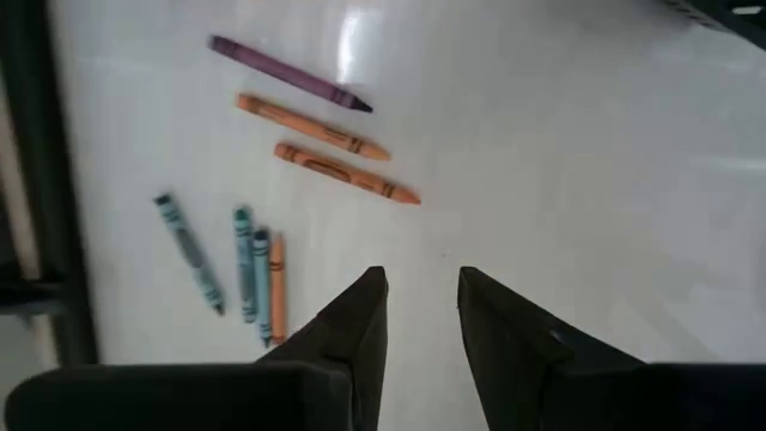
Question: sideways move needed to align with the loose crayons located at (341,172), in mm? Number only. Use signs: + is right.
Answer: -36

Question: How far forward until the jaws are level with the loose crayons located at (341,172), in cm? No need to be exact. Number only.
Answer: 12

